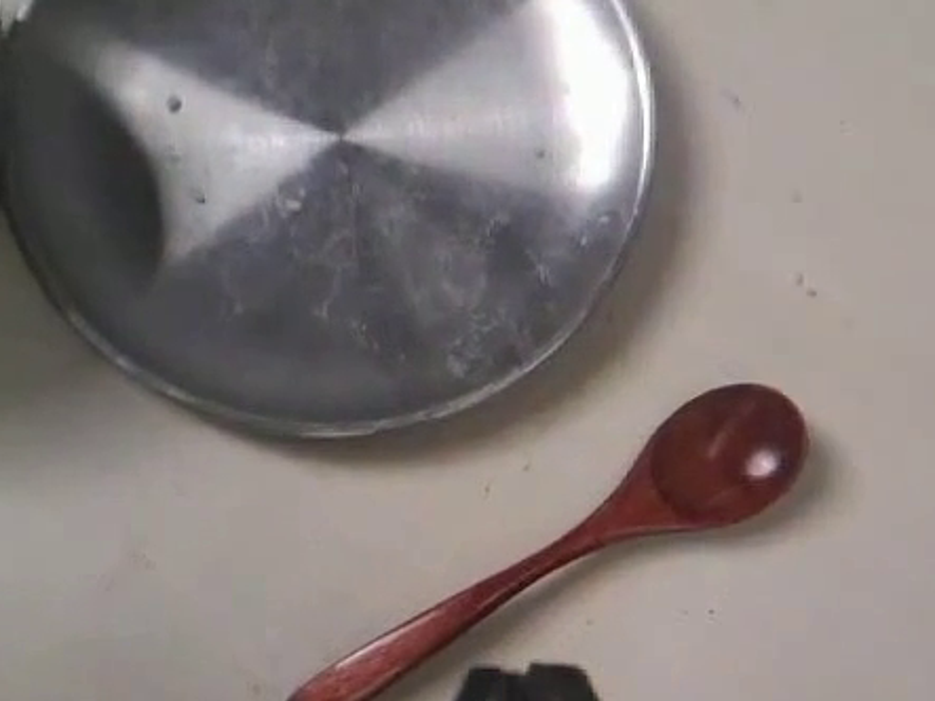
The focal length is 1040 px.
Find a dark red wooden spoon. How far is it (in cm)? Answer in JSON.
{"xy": [727, 455], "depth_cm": 31.2}
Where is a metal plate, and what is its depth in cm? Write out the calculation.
Position in the image: (332, 216)
Edge pixels: (13, 217), (638, 217)
Apparent span = 638 − 13 = 625 px
Real span ≈ 19.0 cm
Depth = focal length × real span / apparent span = 1040 × 19.0 / 625 = 31.6 cm
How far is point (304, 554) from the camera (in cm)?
31.5
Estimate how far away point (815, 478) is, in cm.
33.2
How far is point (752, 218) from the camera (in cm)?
34.7
